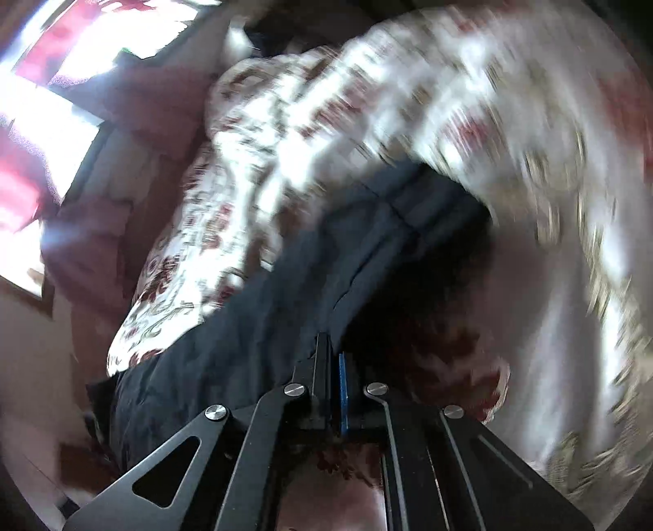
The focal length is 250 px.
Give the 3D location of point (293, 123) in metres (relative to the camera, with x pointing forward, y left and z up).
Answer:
(0.281, 0.045, 0.198)

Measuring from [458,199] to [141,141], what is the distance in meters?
1.06

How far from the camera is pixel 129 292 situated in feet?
2.40

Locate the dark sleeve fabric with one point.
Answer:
[326,253]

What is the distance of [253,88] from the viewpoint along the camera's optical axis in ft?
1.70

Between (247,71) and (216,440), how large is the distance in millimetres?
843

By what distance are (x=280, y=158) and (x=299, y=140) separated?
27 millimetres

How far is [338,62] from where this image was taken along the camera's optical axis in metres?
0.31

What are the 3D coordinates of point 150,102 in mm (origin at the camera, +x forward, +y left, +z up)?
(578, 659, 642)

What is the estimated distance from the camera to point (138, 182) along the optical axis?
27.72 inches

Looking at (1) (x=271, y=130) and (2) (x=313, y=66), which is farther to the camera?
(2) (x=313, y=66)

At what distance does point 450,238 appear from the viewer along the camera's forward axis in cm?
10.2

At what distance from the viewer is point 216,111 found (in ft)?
2.08

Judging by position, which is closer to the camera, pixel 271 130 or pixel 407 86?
pixel 407 86

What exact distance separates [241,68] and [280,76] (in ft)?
0.72

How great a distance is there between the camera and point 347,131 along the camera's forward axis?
192 mm

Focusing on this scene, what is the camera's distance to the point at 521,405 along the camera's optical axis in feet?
0.21

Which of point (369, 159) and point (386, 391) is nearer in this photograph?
point (386, 391)
